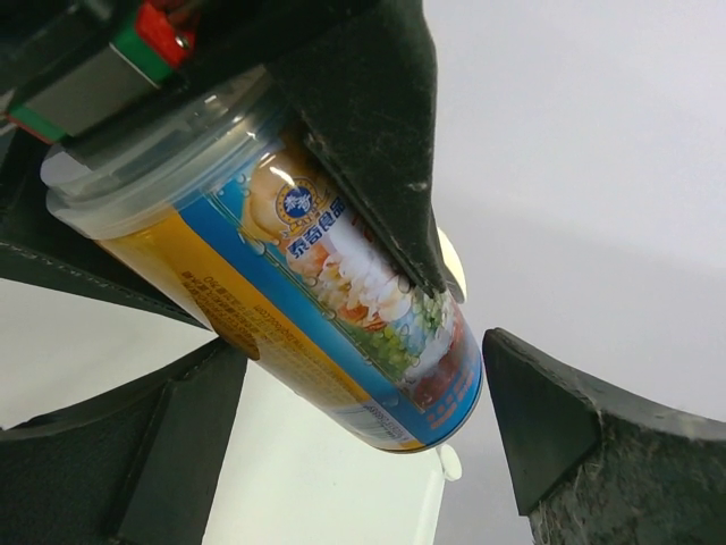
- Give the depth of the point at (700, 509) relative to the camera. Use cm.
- Its depth is about 5.5 centimetres.
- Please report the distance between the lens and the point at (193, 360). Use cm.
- It's roughly 10.9 centimetres from the lens.
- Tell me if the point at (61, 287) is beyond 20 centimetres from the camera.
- no
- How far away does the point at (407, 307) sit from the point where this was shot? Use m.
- Looks like 0.110 metres.
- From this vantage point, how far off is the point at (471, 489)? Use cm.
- The point at (471, 489) sits about 65.4 centimetres away.
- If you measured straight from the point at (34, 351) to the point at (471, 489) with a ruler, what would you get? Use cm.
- roughly 61.4 centimetres
